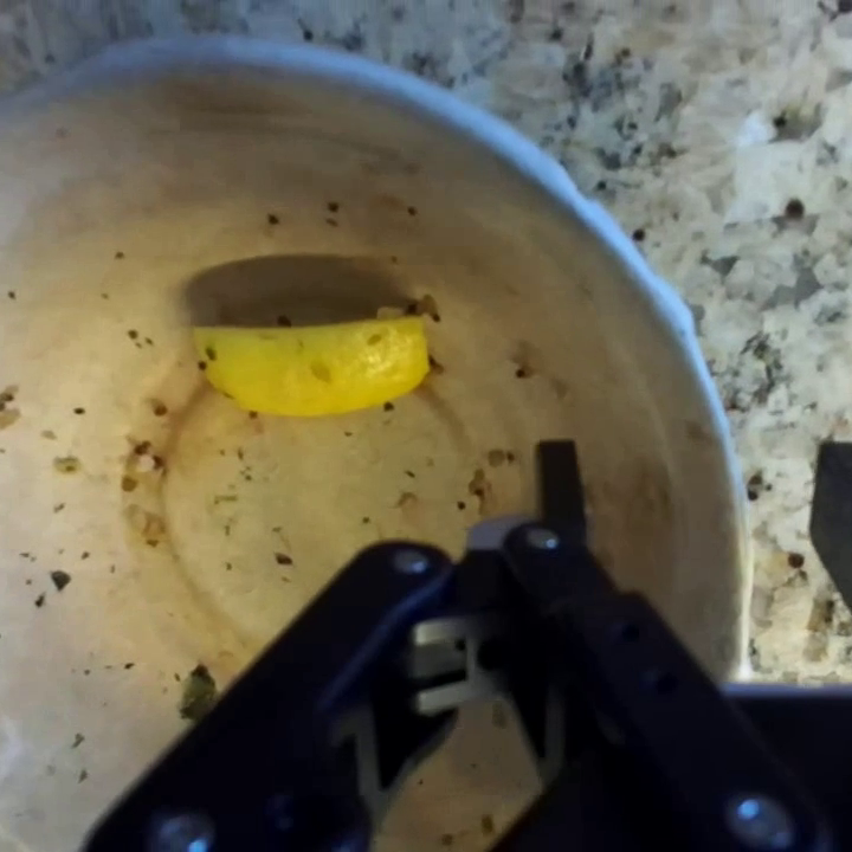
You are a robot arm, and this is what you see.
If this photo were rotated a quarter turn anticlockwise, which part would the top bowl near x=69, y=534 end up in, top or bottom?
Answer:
bottom
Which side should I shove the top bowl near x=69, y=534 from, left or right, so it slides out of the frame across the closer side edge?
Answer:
right
